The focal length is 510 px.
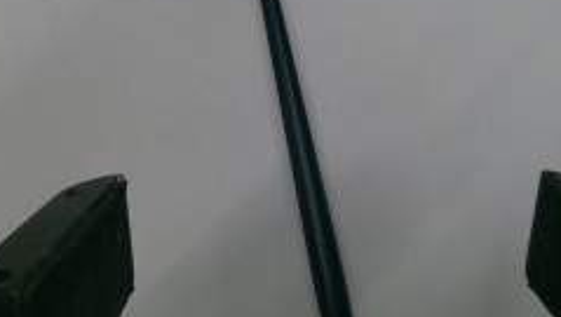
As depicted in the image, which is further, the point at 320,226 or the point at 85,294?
the point at 320,226

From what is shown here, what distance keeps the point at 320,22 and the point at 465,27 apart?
0.04m

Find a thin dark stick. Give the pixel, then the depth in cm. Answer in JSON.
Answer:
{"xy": [308, 172], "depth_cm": 13.6}

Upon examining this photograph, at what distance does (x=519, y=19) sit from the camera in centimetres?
14.3

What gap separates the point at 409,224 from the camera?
0.13 meters

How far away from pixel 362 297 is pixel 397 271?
0.01 meters

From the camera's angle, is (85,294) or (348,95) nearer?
(85,294)

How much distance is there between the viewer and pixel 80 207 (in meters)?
0.08

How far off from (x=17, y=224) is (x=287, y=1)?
0.10 meters

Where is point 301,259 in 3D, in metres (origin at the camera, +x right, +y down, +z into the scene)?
(0.006, 0.027, 0.135)

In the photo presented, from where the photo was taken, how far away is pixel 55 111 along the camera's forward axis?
15.0cm

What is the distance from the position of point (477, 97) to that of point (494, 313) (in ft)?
0.19

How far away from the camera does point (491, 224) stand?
0.433ft

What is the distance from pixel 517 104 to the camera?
138 millimetres

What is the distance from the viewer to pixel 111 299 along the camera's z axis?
0.09m

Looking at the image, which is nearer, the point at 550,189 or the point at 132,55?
the point at 550,189

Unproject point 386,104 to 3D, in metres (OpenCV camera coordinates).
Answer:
(0.029, -0.015, 0.141)

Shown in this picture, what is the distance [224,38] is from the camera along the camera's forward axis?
150mm
